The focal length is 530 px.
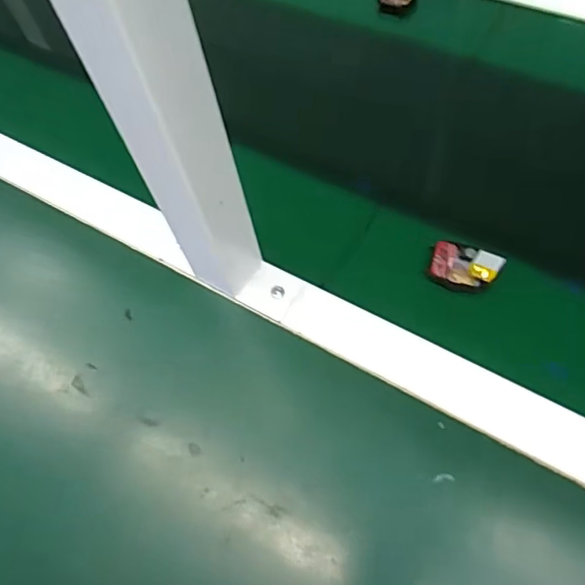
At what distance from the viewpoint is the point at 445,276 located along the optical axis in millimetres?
398

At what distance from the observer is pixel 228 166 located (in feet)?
1.038

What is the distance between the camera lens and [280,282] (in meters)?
0.410

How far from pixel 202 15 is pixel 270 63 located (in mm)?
99

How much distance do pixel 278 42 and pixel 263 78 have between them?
4.8 cm

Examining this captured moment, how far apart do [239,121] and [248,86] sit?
48mm

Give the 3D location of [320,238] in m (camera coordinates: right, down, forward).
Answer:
(0.023, -0.045, 0.432)

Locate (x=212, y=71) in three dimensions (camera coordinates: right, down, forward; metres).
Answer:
(-0.104, -0.287, 0.678)

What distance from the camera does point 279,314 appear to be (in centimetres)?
39.9

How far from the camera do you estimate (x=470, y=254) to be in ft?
1.312

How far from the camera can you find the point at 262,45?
0.652 metres

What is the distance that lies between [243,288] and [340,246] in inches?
3.42

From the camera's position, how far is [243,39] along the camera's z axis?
2.133ft

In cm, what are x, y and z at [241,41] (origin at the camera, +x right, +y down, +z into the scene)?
(-6.4, -31.4, 65.2)

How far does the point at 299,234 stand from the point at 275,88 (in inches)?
13.26

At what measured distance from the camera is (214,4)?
63.1 centimetres

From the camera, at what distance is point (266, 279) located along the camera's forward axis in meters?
0.411
